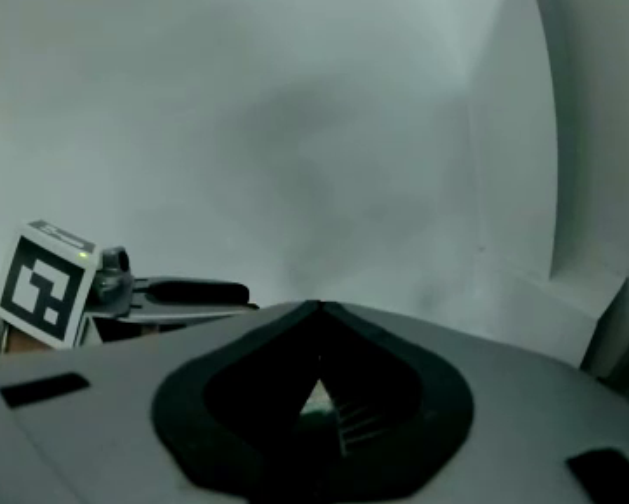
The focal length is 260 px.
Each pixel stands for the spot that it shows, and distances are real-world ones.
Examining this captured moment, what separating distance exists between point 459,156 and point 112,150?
495 millimetres

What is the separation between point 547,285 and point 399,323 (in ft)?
1.445

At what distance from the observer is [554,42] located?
0.583 ft

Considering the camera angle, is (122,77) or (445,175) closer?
(122,77)

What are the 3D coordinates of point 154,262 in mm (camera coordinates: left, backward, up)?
(207, -321, -22)

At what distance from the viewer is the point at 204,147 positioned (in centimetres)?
27.5

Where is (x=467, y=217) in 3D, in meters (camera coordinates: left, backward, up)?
(-0.279, -0.436, 0.052)

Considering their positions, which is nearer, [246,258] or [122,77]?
[122,77]

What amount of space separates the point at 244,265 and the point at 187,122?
19.6 cm

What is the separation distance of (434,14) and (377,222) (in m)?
0.331

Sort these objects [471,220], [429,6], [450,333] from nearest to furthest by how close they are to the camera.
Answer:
[450,333]
[429,6]
[471,220]

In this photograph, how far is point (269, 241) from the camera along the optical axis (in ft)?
1.150

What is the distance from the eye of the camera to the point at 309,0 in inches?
8.72

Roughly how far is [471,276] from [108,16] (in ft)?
2.377

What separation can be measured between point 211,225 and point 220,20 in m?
0.248

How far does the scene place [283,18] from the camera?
22.6 cm

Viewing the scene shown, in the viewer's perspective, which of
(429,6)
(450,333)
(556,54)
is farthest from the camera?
(429,6)

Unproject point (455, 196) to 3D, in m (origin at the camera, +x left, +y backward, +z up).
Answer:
(-0.242, -0.408, 0.086)

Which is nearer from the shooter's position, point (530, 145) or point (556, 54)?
point (556, 54)

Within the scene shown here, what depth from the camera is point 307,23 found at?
0.772 ft

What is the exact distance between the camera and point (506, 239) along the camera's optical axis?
15.91 inches

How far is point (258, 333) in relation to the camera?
0.088 meters

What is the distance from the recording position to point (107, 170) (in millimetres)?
253
